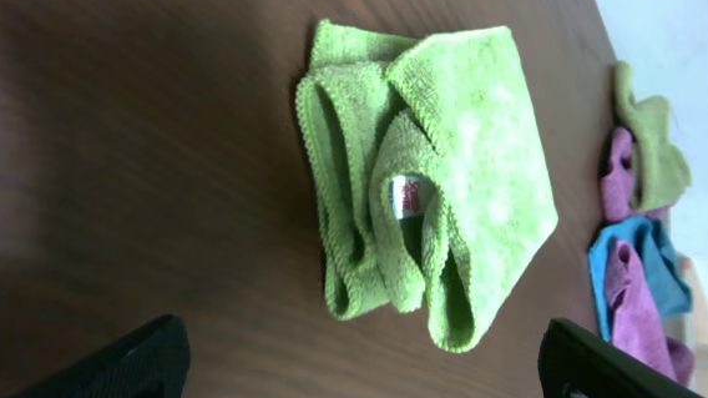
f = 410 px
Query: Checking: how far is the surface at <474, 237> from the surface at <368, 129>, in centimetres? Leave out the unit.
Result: 6.0
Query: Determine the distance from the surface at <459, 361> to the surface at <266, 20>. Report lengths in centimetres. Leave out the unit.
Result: 20.7
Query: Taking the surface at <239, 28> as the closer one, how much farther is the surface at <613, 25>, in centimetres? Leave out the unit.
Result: 40.8
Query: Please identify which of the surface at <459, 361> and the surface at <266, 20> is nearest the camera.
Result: surface at <266, 20>
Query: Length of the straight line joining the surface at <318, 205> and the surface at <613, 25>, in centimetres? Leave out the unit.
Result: 59.4
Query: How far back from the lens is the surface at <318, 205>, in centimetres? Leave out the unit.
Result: 16.1
